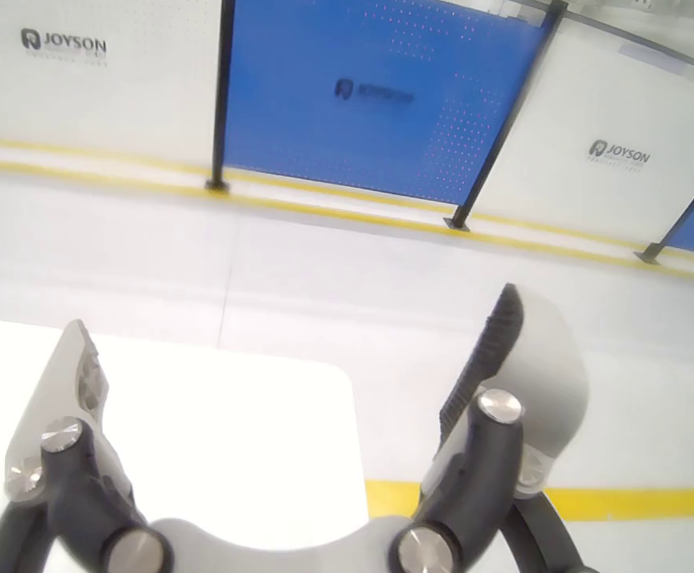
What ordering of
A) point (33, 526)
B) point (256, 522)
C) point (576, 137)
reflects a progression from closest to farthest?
point (33, 526) → point (256, 522) → point (576, 137)

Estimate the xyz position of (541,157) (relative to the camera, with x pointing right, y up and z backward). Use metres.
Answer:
(1.137, 0.758, -2.411)

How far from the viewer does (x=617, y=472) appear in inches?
52.87

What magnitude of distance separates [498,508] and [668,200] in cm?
348.2

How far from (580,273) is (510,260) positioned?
485mm

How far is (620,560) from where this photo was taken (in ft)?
3.606

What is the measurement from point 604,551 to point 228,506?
1276 mm

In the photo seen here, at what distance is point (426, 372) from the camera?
4.796 feet

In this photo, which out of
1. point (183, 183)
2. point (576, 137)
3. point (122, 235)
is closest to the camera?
point (122, 235)

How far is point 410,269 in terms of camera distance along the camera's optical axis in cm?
197.6

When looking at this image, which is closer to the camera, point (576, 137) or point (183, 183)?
point (183, 183)

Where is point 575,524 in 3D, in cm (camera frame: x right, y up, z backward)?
(67.2, -70.0, -114.9)

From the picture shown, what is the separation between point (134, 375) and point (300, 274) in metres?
1.299

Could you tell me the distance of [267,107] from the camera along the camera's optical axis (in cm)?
195.2

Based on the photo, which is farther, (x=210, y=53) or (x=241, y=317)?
(x=210, y=53)

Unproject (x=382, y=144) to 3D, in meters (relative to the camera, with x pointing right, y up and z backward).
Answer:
(0.187, 0.784, -2.189)

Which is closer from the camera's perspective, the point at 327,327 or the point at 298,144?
the point at 327,327

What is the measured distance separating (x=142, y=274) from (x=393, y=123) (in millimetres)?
1507

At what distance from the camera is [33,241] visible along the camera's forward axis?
1.382 m

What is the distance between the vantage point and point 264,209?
79.54 inches

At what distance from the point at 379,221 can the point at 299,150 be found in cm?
59.9

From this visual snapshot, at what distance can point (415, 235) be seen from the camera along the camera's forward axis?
2271mm

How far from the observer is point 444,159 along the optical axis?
231.0 centimetres
